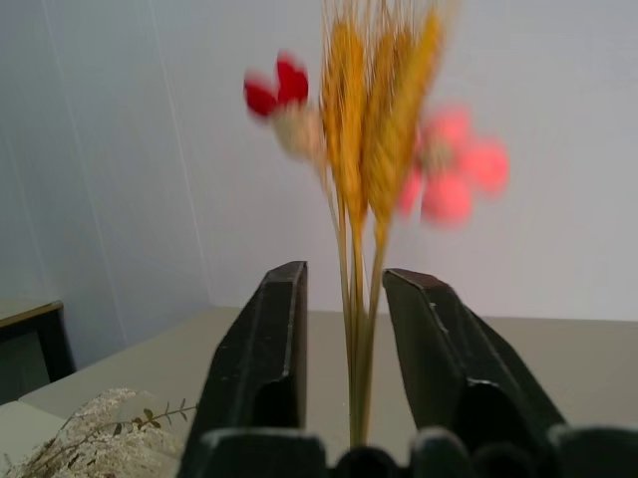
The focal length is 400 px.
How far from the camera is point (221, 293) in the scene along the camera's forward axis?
0.826 m

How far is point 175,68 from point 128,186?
0.956 ft

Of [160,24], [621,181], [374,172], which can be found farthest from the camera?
[160,24]

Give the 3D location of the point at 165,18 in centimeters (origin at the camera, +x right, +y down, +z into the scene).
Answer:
(-28.9, -43.1, 75.8)

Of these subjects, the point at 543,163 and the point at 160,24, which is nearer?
the point at 543,163

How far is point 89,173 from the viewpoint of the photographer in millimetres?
941

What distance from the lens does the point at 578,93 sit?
0.471 meters

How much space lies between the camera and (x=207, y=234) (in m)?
0.822

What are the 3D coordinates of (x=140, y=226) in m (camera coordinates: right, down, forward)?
(-0.400, -0.030, 0.900)

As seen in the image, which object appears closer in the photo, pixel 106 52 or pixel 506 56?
pixel 506 56

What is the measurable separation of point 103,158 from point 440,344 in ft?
3.309

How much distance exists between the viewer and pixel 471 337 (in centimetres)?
6.8

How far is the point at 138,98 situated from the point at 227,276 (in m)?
0.424

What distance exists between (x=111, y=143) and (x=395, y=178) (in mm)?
938

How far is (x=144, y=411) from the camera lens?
0.370 m

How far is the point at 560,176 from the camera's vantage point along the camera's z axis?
494 millimetres

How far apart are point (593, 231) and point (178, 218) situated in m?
0.736

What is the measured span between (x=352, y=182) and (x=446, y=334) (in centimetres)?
5.5

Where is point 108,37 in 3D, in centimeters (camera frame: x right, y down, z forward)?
(-44.2, -43.5, 83.5)

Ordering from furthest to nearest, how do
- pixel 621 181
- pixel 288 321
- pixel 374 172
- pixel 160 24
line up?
pixel 160 24 > pixel 621 181 > pixel 374 172 > pixel 288 321

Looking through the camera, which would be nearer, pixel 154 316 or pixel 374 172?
pixel 374 172

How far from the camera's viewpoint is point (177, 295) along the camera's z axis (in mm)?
892

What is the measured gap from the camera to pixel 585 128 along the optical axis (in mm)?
474
